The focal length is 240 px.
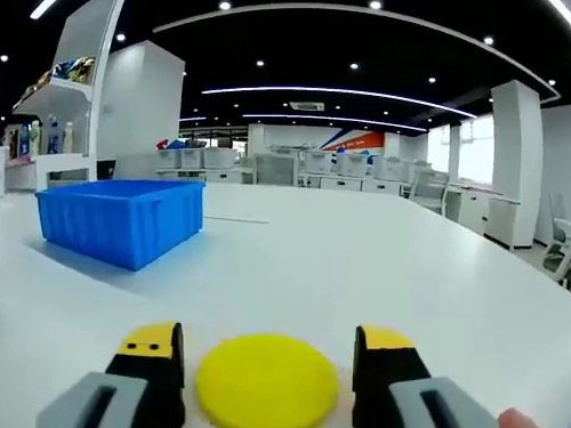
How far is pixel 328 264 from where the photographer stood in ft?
0.873

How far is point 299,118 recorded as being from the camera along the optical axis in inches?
207.42

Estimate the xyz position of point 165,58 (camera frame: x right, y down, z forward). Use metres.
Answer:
(-1.730, -2.302, 2.669)

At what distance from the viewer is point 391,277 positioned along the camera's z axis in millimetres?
233

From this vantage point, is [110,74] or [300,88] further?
[300,88]

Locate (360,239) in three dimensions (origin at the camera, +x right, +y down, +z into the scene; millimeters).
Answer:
(117, 39, 362)

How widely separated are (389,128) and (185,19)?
16.301 ft

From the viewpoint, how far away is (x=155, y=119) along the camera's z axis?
109.87 inches

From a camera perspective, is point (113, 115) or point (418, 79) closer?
point (113, 115)

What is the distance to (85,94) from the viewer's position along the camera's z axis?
0.790m

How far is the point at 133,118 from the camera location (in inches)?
92.38

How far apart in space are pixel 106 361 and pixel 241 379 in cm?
9.2

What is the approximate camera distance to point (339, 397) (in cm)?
9.3

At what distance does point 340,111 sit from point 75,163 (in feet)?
17.718

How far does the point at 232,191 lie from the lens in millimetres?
821

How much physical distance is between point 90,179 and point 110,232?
1159 mm

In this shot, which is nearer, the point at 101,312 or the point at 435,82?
the point at 101,312

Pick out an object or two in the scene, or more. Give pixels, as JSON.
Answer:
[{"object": "yellow lid", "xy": [267, 386]}]
